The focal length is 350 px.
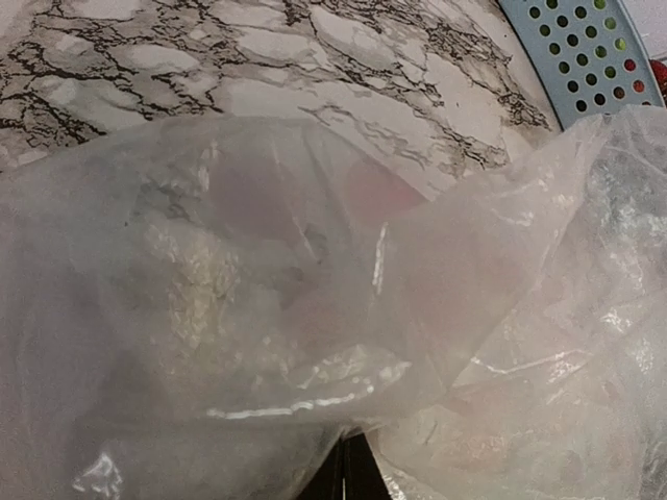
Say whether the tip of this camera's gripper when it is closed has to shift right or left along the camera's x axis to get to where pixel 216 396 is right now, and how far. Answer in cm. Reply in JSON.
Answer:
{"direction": "left", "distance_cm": 3.3}

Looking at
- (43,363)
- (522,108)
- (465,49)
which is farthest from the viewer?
(522,108)

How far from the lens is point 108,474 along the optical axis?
0.207 ft

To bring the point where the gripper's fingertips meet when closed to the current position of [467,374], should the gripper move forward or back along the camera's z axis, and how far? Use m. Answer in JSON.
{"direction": "forward", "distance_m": 0.038}

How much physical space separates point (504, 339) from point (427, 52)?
0.14m

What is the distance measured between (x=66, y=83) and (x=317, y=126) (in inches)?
3.07

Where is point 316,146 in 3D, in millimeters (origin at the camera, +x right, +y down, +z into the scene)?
(-7, -35, 106)

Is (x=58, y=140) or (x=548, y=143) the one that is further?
(x=548, y=143)

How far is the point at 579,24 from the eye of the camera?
0.524 feet

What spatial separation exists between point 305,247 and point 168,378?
0.172 ft

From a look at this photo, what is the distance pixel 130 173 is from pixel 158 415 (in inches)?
2.40

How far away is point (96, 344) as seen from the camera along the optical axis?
0.07 meters

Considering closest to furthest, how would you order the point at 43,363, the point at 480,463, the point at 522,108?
the point at 43,363
the point at 480,463
the point at 522,108

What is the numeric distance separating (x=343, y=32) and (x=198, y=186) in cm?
8.4

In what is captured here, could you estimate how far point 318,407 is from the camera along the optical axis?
0.313 feet

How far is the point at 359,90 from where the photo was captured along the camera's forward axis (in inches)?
4.62

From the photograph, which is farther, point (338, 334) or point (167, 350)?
point (338, 334)

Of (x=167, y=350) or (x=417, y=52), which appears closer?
(x=167, y=350)

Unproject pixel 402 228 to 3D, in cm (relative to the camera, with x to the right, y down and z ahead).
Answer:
(2.3, -1.0, 12.5)

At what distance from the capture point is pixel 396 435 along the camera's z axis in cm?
10.8

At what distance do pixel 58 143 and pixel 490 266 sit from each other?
0.16m

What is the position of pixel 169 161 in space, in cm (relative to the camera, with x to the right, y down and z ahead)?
(-4.4, -2.5, 8.2)

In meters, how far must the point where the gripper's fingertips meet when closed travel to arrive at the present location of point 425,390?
0.04

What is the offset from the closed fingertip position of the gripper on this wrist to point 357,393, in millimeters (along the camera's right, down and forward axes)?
(5, -11, 9)

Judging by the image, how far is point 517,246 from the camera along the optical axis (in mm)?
161

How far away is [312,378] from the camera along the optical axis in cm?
9.6

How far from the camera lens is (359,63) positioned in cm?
11.9
